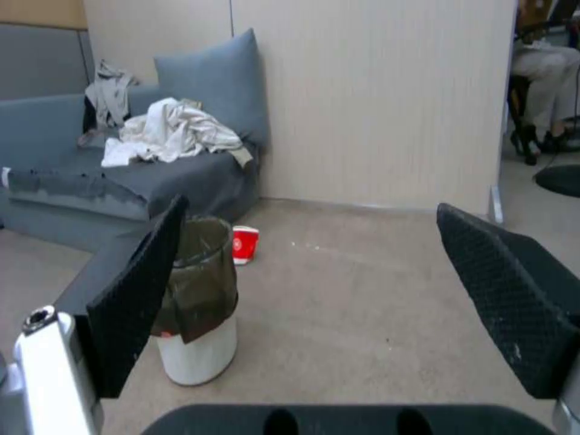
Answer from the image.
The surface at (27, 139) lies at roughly 1.671 meters from the camera.
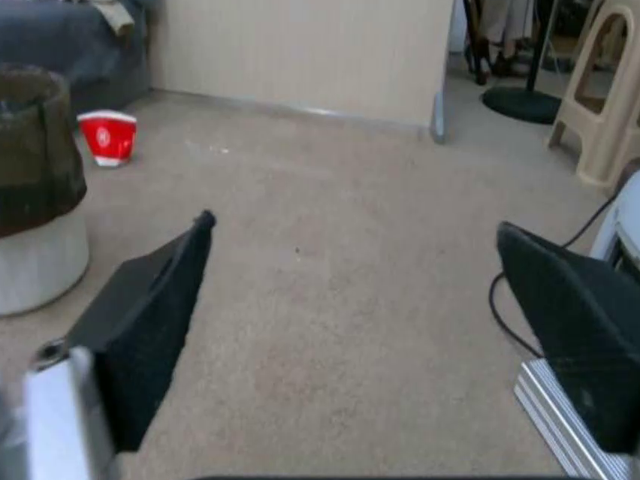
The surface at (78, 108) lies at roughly 1.169 meters from the camera.
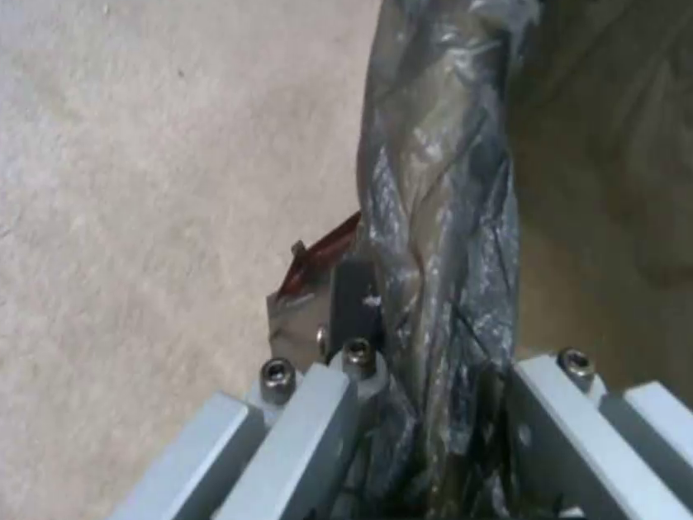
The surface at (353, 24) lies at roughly 0.434 meters from the camera.
